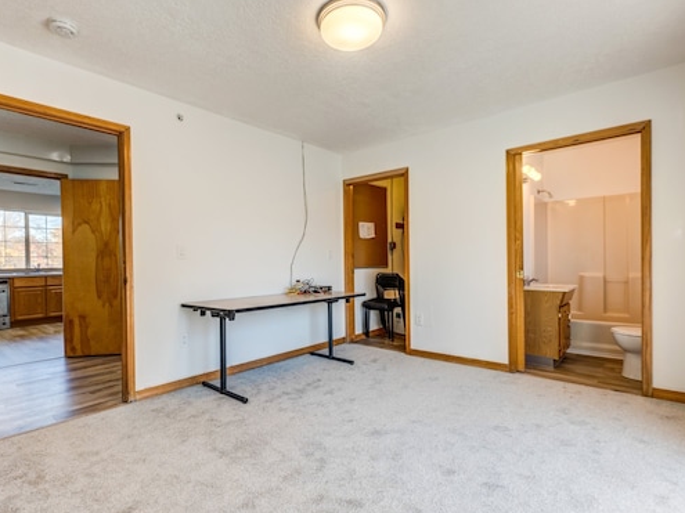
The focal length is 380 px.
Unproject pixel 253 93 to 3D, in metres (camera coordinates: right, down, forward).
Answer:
(-0.74, -1.34, 3.16)

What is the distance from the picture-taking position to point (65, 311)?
422 centimetres

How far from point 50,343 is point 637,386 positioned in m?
6.64

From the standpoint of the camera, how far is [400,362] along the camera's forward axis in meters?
4.00

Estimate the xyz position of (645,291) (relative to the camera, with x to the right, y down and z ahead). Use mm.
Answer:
(2306, 271, 3047)

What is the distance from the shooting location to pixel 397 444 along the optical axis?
7.24ft

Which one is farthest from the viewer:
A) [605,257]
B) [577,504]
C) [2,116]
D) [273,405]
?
[605,257]

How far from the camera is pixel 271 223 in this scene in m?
4.14

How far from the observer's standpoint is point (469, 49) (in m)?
2.59

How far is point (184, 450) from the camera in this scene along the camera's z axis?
212cm

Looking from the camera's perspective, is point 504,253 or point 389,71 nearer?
point 389,71

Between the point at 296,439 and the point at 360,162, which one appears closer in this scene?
the point at 296,439

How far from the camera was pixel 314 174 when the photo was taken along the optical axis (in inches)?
185

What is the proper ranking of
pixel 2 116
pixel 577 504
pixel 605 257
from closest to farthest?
pixel 577 504 < pixel 2 116 < pixel 605 257

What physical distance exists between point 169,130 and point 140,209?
0.74 metres

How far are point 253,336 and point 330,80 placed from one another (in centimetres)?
248

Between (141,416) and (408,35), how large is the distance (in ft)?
10.0

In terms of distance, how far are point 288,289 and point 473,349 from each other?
6.67 feet

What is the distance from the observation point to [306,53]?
101 inches

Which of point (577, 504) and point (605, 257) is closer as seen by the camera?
point (577, 504)

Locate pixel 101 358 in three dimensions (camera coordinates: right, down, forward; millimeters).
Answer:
(-2795, 1188, 4261)

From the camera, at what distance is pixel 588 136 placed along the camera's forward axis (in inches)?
130

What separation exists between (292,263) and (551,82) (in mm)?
2910
